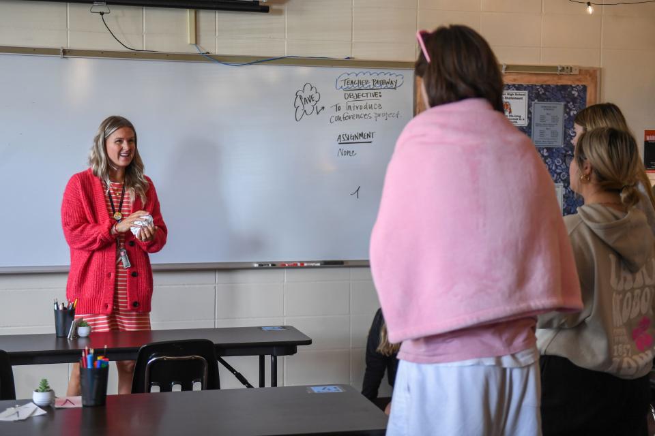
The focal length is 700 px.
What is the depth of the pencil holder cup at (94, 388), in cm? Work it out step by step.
Edge pixels: (93, 367), (93, 407)
Physical span ≈ 10.4 cm
Span in the image = 407 - 367 = 40 px
Distance = focal length · physical span / span in the image = 700 · 10.4 / 40 = 182.0 cm
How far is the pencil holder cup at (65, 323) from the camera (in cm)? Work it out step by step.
Edge pixels: (64, 309), (64, 338)
Physical span ≈ 12.4 cm
Span in the image = 338 - 309 = 29 px
Distance = focal length · physical span / span in the image = 700 · 12.4 / 29 = 299.3 cm
